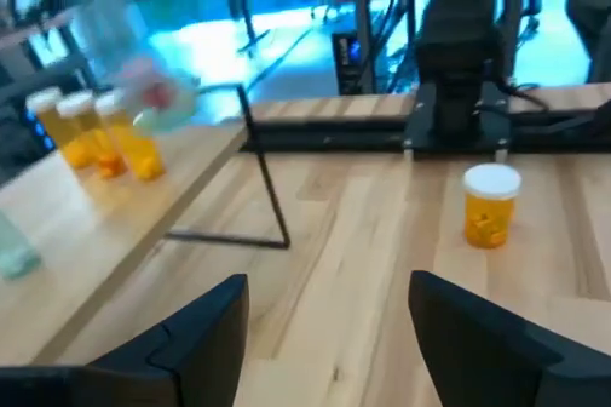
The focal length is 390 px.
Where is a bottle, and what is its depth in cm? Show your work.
Location: (136, 144)
Endpoints: (104, 96), (156, 177)
Size in the image = √((156 - 104)² + (177 - 96)²) = 96 px
Actual size ≈ 6.5 cm
Depth = focal length · actual size / size in the image = 390 · 6.5 / 96 = 26.4 cm
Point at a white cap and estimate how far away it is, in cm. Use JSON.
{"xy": [490, 179], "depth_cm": 33.8}
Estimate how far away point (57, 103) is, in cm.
30.6
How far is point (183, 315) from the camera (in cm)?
7.8
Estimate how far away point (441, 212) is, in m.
0.415
